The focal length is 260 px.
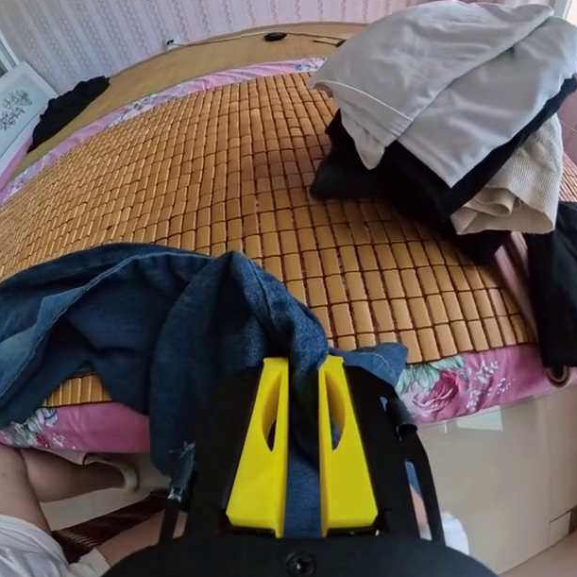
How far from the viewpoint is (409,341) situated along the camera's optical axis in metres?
0.301

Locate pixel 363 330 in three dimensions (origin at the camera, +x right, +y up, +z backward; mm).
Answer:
(91, -48, -312)

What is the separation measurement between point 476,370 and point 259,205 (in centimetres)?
39.5

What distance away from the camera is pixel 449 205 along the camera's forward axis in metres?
0.285

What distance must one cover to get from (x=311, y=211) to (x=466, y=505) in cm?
103.3

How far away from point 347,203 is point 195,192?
270 mm

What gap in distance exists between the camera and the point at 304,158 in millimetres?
479

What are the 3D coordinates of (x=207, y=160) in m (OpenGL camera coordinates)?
(-0.164, 0.270, -0.519)

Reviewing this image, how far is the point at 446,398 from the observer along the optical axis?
0.915 feet

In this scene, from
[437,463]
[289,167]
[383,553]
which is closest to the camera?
[383,553]

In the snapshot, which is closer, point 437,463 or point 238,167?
point 238,167

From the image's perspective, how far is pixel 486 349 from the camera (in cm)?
28.3

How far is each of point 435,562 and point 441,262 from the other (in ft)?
1.253

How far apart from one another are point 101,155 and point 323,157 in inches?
26.03

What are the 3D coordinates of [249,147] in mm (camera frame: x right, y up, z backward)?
(-78, 288, -515)

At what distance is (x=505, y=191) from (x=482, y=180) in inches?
1.43

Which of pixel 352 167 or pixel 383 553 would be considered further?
pixel 352 167

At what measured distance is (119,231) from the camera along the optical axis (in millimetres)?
463

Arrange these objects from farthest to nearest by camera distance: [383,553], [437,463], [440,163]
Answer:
[437,463], [440,163], [383,553]

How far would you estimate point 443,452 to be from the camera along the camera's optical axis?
0.672 meters

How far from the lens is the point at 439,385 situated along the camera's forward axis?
0.278 meters

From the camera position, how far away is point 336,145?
40.3 centimetres

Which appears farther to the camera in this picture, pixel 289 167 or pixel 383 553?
pixel 289 167
